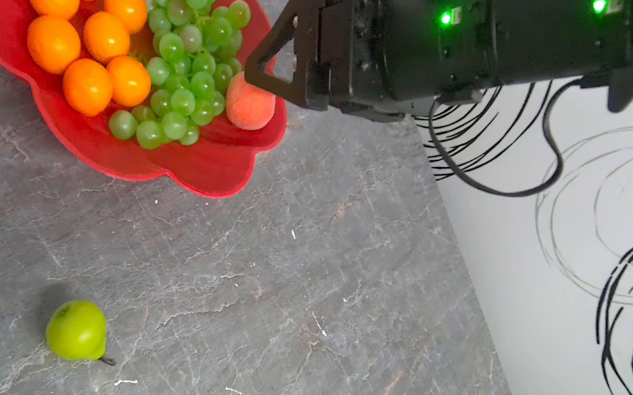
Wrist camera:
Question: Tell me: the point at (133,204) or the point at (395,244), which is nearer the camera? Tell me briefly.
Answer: It looks like the point at (133,204) is nearer.

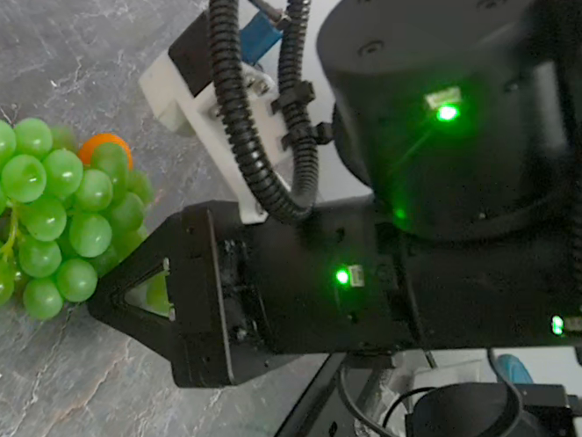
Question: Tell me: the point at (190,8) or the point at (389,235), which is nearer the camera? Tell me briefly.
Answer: It looks like the point at (389,235) is nearer.

